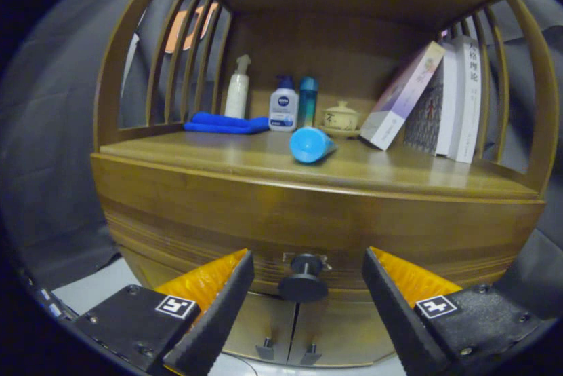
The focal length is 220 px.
- Which of the blue cloth @ (207, 122) and the blue cup @ (313, 144) is the camera farther from? Tell me briefly.
- The blue cloth is more distant.
- Please determine how far apart the blue cup @ (313, 144) and the blue cloth @ (207, 122) are. Give it in m. Tell me briefly.
- I'd say 0.259 m.
- Find the true width of the blue cup @ (313, 144). Give it in m. Tell me briefly.
- Close to 0.030 m.
